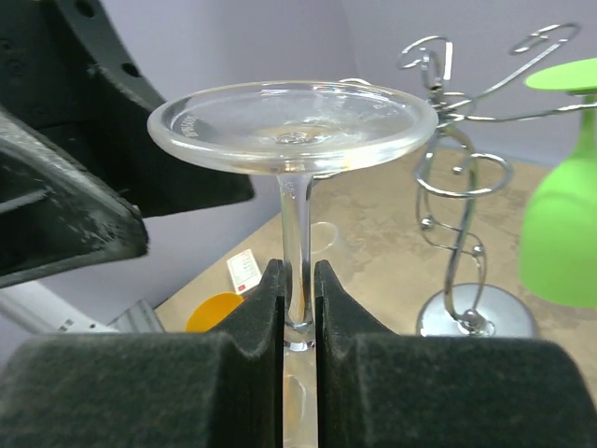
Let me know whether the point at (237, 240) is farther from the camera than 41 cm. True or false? true
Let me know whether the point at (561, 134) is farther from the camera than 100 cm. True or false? false
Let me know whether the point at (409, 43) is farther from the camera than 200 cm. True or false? false
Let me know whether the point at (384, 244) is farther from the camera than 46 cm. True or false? true
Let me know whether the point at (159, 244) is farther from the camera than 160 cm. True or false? false
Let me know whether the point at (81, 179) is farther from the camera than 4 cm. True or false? true
